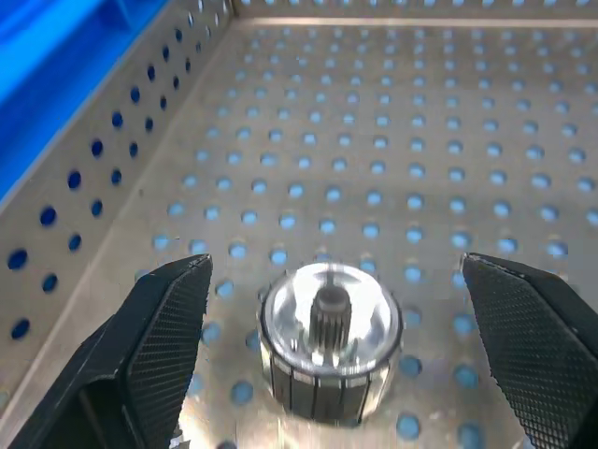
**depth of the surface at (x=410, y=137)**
About 17.8cm from the camera.

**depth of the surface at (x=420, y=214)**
About 15.0cm from the camera.

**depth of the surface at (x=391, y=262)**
About 13.7cm from the camera.

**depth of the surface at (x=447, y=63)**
About 21.1cm from the camera.

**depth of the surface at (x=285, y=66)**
About 22.0cm from the camera.

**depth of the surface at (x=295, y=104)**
About 19.8cm from the camera.

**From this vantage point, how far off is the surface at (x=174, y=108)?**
It's about 19.7cm away.

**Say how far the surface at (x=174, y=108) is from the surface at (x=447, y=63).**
I get 15.5cm.

